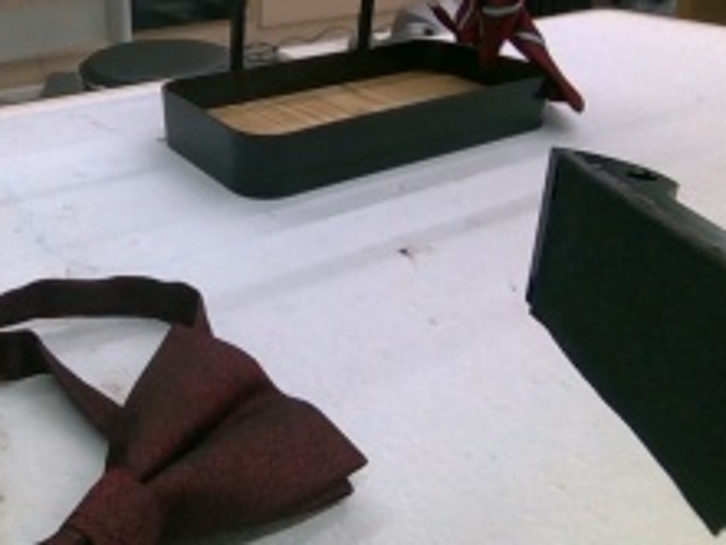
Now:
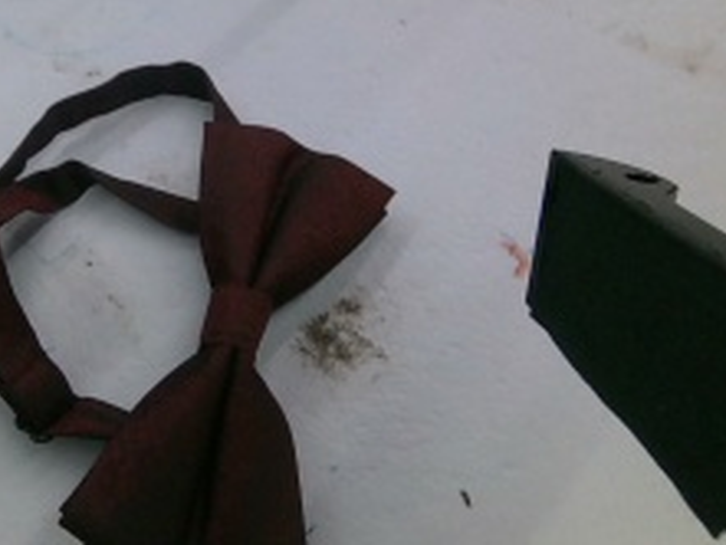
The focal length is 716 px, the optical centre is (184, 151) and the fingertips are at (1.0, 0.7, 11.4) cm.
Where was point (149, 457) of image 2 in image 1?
out of view
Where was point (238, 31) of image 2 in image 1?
[255, 288]
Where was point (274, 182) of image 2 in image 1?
[223, 404]
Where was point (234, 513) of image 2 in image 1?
out of view
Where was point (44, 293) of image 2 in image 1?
out of view
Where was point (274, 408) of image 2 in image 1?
out of view
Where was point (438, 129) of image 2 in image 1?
[444, 426]
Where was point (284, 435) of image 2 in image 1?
out of view
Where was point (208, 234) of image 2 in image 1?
[123, 422]
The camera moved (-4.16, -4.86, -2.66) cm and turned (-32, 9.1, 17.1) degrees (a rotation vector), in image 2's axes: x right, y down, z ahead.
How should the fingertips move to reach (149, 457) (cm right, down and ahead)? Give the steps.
Match in image 1: out of view, so can't triangulate
Depth by eye: about 15.8 cm
Right of the camera = (x - centre x) * depth / focal length = (149 - 184) * 15.8 / 716 = -0.8 cm
Down from the camera = (y - centre y) * depth / focal length = (457 - 151) * 15.8 / 716 = 6.8 cm
From the fingertips = (right, down, depth) - fingertips = (-0.8, 6.8, 15.8) - (1.0, 0.7, 11.4) = (-1.8, 6.1, 4.4) cm
Between the fingers? no
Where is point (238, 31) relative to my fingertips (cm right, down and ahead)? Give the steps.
Match in image 1: (255, 288)
Lens distortion: small
With the camera's turn undone = (255, 288) rotated by (32, -9.1, -17.1) degrees = (116, -132)
Disparity in y = -132 - 31 = -163 px
Pixels from centre = -132 - 151 = -283 px
Depth = (focal length * move down - pixels from centre * move ahead) / disparity = (716 * (-4.86) - (-283) * (-2.66)) / (-163) = (-3479.76 - 752.78) / (-163) = -4232.54 / (-163) = 26.0 cm
Right of the camera = (x - centre x) * depth / focal length = (238 - 184) * 26.0 / 716 = 2.0 cm
Down from the camera = (y - centre y) * depth / focal length = (31 - 151) * 26.0 / 716 = -4.4 cm
From the fingertips = (right, down, depth) - fingertips = (2.0, -4.4, 26.0) - (1.0, 0.7, 11.4) = (1.0, -5.1, 14.6) cm
Between the fingers? no
